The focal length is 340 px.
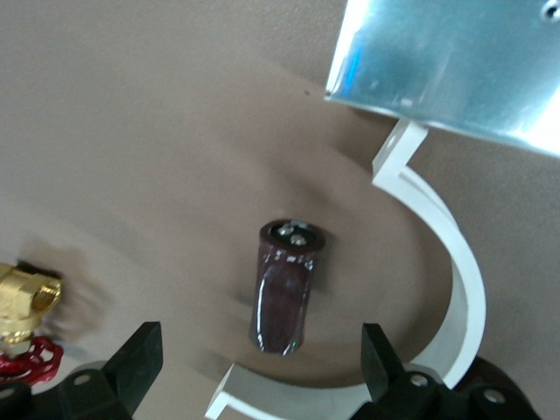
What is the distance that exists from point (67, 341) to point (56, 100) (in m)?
0.168

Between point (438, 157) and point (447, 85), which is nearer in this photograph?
point (447, 85)

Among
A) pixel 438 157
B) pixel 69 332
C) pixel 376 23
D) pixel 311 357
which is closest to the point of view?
pixel 376 23

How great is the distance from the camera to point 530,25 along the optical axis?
0.287 feet

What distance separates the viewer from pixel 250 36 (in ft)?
0.446

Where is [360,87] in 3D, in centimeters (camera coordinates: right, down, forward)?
(2.3, -3.8, 10.0)

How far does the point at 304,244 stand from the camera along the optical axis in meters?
0.150

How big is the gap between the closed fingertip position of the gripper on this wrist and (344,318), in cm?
4.8

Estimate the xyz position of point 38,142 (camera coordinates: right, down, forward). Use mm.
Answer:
(-127, -37, 175)

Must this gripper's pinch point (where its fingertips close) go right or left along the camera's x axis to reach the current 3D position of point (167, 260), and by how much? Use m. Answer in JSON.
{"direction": "left", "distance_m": 0.055}

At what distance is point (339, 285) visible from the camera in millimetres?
177

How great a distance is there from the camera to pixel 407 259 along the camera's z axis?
0.163 metres

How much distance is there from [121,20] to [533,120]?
0.158m

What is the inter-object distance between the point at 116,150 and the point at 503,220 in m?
0.184

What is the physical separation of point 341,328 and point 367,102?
130 mm

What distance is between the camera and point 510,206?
5.67 inches

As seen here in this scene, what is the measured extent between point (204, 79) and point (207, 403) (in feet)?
0.696

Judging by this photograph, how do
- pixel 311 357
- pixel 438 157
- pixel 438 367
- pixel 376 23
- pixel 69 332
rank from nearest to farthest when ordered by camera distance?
pixel 376 23, pixel 438 157, pixel 438 367, pixel 311 357, pixel 69 332

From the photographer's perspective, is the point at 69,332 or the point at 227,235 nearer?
the point at 227,235

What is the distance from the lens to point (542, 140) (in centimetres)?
9.7

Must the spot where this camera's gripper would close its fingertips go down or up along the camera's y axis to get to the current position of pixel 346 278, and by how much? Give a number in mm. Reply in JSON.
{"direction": "up", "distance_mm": 29}

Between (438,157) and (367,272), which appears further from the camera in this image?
(367,272)

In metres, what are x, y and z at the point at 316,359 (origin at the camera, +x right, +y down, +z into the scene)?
(0.020, 0.086, 0.200)

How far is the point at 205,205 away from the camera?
0.172 meters

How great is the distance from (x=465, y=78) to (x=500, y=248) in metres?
0.092

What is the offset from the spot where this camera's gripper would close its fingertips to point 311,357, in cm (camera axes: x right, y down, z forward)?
(2.7, 2.3, 3.6)

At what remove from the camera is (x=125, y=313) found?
214 mm
